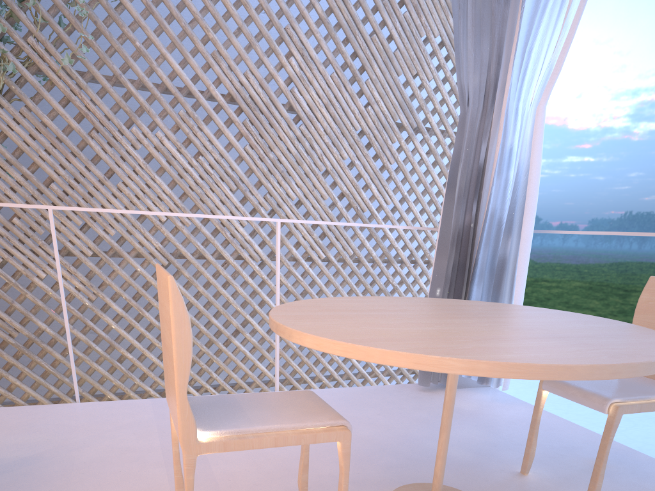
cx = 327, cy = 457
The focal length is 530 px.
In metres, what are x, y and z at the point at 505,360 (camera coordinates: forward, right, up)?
(0.57, 0.19, 0.10)

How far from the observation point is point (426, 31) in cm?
301

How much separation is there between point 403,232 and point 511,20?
2073mm

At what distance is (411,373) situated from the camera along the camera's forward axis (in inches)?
157

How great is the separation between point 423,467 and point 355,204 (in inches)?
101

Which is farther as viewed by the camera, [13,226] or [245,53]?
[245,53]

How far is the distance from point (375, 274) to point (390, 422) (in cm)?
231

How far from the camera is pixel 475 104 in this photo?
4.63ft

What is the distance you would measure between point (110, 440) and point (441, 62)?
10.5 feet

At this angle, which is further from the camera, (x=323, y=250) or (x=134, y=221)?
(x=323, y=250)

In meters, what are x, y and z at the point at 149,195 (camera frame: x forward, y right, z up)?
(2.69, -0.91, 1.34)

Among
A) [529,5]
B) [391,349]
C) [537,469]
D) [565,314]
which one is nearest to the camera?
[391,349]

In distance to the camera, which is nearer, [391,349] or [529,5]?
[391,349]

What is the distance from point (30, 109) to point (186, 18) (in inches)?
71.1

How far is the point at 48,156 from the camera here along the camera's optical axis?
2443 millimetres

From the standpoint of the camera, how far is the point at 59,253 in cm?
265

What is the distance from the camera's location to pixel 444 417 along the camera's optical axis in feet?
2.96

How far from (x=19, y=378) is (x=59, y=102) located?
1333 mm

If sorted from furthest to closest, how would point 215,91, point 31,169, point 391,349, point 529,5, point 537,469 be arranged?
point 215,91
point 31,169
point 529,5
point 537,469
point 391,349

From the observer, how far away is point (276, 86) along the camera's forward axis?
12.5ft

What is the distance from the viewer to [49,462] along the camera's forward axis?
1075mm

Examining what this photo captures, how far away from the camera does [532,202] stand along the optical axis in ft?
4.51

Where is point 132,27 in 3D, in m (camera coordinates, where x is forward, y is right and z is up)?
(2.45, -0.91, 2.00)
